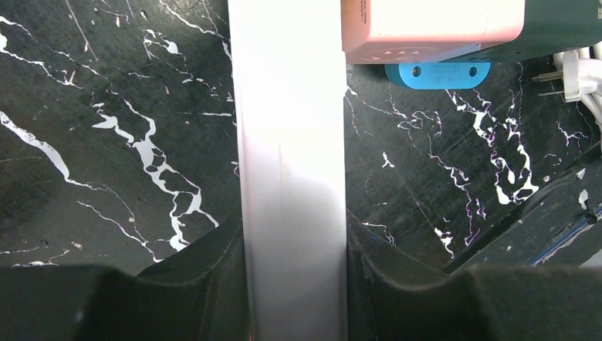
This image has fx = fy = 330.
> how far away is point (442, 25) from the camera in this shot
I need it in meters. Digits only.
0.113
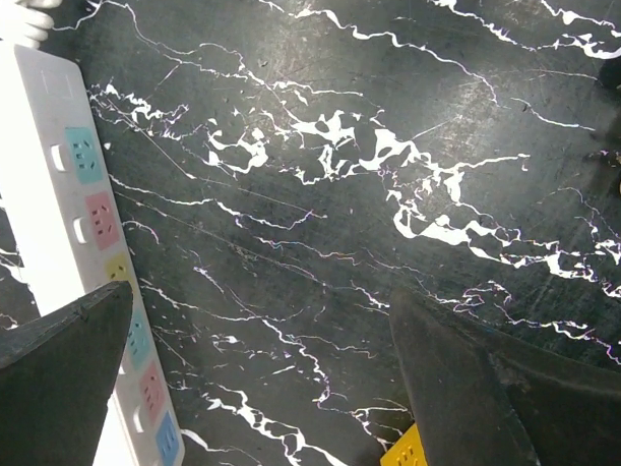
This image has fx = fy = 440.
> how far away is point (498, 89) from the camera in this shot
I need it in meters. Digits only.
0.280
